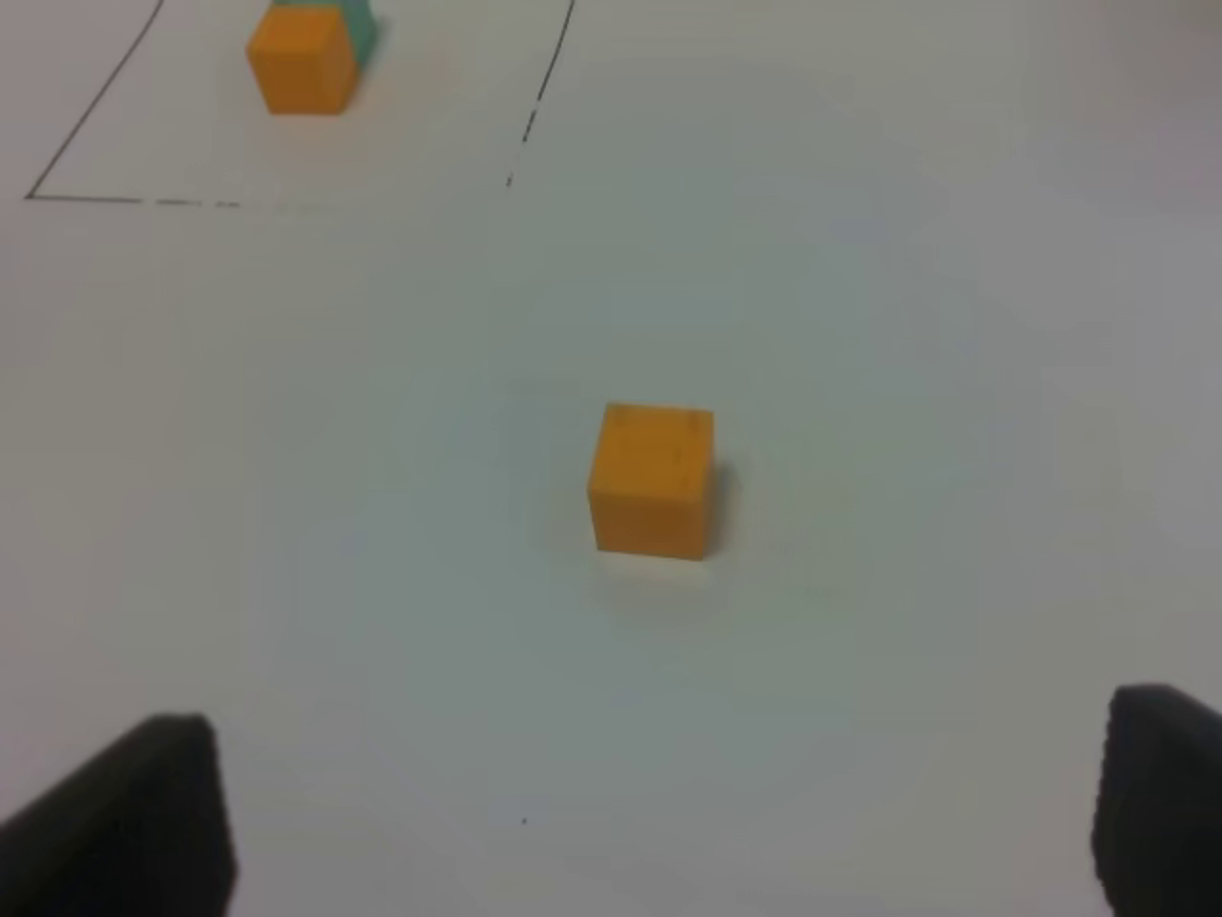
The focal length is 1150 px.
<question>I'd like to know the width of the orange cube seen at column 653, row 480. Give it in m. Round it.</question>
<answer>0.04</answer>
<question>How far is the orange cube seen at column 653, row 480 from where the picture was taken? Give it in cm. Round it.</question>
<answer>39</answer>
